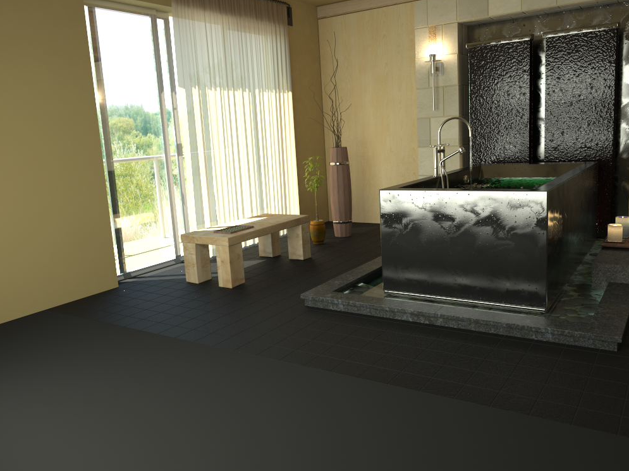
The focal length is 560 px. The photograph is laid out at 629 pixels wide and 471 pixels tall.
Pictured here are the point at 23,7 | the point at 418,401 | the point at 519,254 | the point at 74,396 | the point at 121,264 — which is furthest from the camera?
the point at 121,264

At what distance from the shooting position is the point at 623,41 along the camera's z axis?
5125mm

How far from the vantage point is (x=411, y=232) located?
369 cm

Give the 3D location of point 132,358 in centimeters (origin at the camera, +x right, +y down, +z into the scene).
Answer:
(-99, 67, 306)

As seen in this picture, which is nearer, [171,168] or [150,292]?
[150,292]

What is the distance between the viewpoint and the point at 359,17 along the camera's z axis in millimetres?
6519

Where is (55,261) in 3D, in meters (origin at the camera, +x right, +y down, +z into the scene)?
(-1.91, 0.19, 4.12)

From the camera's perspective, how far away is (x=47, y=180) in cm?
403

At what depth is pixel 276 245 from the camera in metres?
5.37

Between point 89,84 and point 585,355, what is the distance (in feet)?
12.6

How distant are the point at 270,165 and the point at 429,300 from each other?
295 cm

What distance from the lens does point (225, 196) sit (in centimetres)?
558

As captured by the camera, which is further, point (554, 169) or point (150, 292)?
point (554, 169)

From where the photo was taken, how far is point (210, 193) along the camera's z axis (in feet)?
17.7

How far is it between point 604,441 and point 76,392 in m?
2.28

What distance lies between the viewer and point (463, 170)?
4890 millimetres

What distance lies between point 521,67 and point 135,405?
15.2ft

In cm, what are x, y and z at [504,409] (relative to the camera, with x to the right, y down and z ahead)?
(77, 71, 230)

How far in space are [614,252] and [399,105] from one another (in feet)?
10.5

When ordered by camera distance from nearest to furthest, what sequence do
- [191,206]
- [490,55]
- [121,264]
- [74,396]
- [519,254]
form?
[74,396]
[519,254]
[121,264]
[191,206]
[490,55]

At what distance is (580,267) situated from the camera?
431 centimetres

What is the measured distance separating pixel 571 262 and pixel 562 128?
186cm

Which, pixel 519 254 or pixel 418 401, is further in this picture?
pixel 519 254
